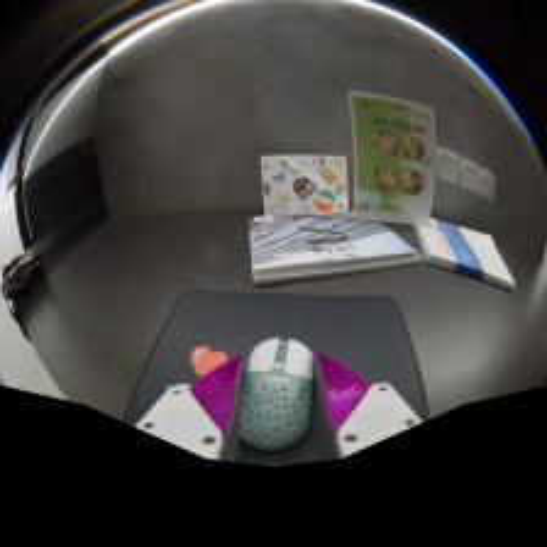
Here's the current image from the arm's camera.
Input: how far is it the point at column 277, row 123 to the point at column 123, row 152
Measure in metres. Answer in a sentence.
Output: Going straight from the point at column 277, row 123 to the point at column 123, row 152 covers 0.540 m.
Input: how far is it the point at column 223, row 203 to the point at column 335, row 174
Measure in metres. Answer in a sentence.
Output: Going straight from the point at column 223, row 203 to the point at column 335, row 174 covers 0.321 m.
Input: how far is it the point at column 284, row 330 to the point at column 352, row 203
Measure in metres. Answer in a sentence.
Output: Going straight from the point at column 284, row 330 to the point at column 352, row 203 covers 0.413 m.
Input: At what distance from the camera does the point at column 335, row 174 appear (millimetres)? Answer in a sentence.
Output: The depth of the point at column 335, row 174 is 468 mm.
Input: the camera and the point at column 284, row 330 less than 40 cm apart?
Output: yes
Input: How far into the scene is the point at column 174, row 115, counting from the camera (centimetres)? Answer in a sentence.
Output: The range from the camera to the point at column 174, row 115 is 43.3 cm.
